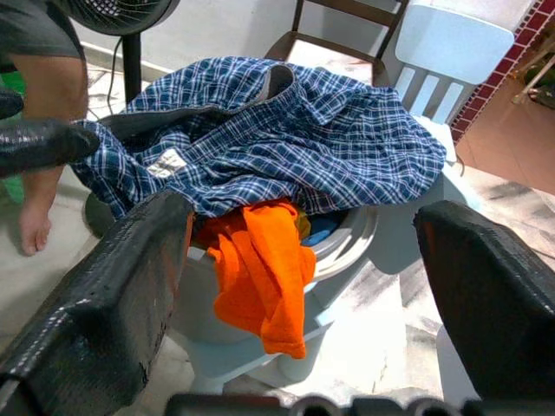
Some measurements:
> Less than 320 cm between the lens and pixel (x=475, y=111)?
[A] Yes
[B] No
A
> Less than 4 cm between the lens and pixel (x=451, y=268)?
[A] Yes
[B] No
B
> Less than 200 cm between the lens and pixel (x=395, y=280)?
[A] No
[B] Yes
B
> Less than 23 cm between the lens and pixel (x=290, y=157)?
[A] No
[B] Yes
A
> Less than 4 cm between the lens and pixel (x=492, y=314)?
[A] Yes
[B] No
B
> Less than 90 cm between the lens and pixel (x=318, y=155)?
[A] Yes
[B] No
A
